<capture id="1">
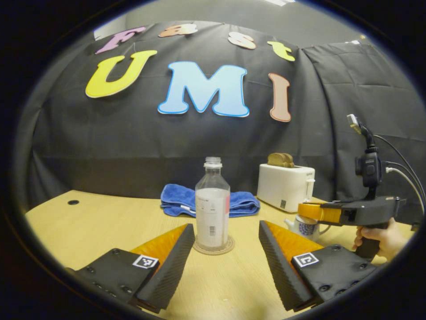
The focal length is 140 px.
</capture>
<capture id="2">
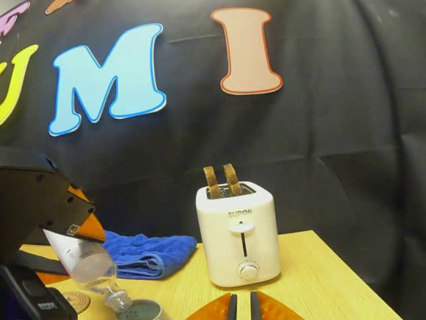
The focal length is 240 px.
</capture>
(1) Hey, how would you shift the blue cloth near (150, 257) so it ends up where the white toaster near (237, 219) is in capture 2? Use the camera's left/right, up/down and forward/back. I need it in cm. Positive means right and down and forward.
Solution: [17.0, -10.2, -8.1]
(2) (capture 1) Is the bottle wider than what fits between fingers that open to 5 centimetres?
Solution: yes
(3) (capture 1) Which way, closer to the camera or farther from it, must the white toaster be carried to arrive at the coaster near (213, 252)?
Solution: closer
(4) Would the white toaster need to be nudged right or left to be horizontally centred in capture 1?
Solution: left
